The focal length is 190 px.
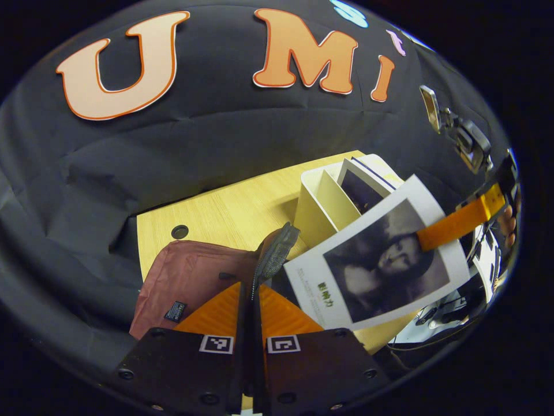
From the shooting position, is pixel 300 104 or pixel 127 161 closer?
pixel 127 161

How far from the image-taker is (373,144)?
0.890 meters

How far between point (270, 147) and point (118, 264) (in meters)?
0.659

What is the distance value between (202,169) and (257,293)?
49.6 centimetres

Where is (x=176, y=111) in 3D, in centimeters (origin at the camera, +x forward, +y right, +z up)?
(32.8, -21.9, 26.1)

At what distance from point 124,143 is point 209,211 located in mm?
365

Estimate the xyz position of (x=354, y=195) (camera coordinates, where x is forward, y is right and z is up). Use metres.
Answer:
(0.443, 0.198, 0.037)

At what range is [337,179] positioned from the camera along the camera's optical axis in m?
0.479

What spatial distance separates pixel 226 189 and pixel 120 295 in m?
0.566

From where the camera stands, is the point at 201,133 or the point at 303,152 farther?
the point at 303,152

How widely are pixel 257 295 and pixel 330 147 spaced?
77.0cm

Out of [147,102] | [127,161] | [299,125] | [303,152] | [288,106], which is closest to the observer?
[147,102]

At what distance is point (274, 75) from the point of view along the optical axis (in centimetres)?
35.6

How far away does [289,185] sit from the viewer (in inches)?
27.62

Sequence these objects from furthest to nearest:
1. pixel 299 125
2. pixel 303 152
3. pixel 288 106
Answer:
pixel 303 152 > pixel 299 125 > pixel 288 106

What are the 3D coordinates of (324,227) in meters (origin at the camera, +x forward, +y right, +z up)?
(0.422, 0.113, -0.052)

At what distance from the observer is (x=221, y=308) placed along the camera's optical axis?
3.74 inches

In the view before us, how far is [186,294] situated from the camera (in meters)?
0.290

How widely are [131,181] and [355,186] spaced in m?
0.607

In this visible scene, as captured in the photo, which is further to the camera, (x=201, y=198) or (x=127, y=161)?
(x=201, y=198)

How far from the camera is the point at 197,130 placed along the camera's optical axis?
0.404m

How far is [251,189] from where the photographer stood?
26.51 inches

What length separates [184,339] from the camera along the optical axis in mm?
54
